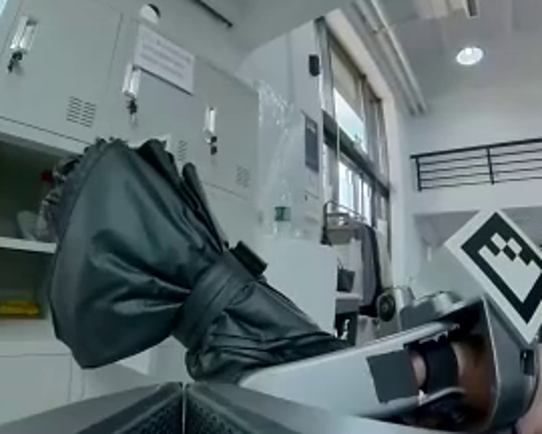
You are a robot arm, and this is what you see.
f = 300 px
What is the depth value of the spot at <428, 280>? Answer in a sentence.
Seen from the camera, the spot at <428, 280> lies at a depth of 18.3 cm.
Is it the spot at <237, 113> or the spot at <55, 276> that's closer to the camera? Answer in a sentence.
Depth-wise, of the spot at <237, 113> and the spot at <55, 276>, the nearer is the spot at <55, 276>.
So how far away from us is the spot at <37, 171> in this picture? Answer in a sentence.
By my estimate, the spot at <37, 171> is 74.3 cm from the camera.
Please tell me whether the spot at <113, 334> or the spot at <392, 306> is farther from the camera. Answer in a sentence.
Between the spot at <392, 306> and the spot at <113, 334>, the one that lies farther from the camera is the spot at <392, 306>.
Report the point-to-point distance between the spot at <454, 177> and the spot at <237, 113>. Answer in a sentence.
The estimated distance from the spot at <237, 113> to the spot at <454, 177> is 614.0 cm.
Tell me the distance between the camera and the spot at <454, 177>. Answer in a sentence.
The image puts the spot at <454, 177> at a depth of 592.1 cm.
